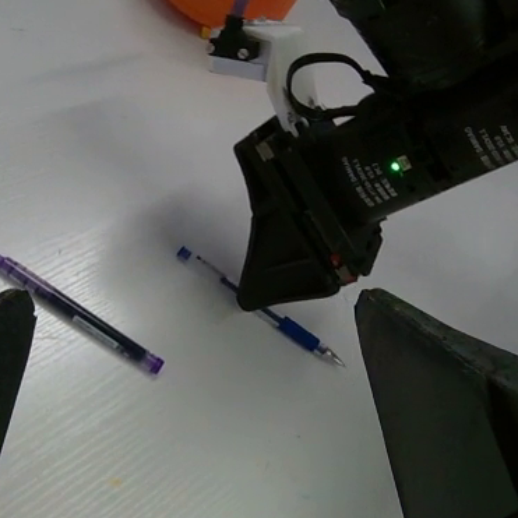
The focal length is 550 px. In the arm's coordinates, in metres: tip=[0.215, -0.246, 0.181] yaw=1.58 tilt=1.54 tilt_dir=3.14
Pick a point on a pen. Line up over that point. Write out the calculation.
Pen: at (4, 265)
Spot straight below the gripper: (75, 457)
Gap right in the image ≈ -0.056 m
Gap up in the image ≈ 0.096 m
Image right, in the arm's axes = (cos(yaw), sin(yaw)) = (cos(1.58), sin(1.58)) = (-0.009, 1.000)
Image up, in the arm's axes = (-sin(yaw), cos(yaw)) = (-1.000, -0.009)
Move = gap right × image right + gap up × image up = -0.056 × (-0.009, 1.000) + 0.096 × (-1.000, -0.009) = (-0.095, -0.057) m
Target = tip + move = (0.215, -0.246) + (-0.095, -0.057) = (0.120, -0.303) m
Length of the move = √((-0.095)² + (-0.057)²) = 0.111 m
Lined up before moving (within 0.02 m)? 0.111 ≥ 0.02, so no
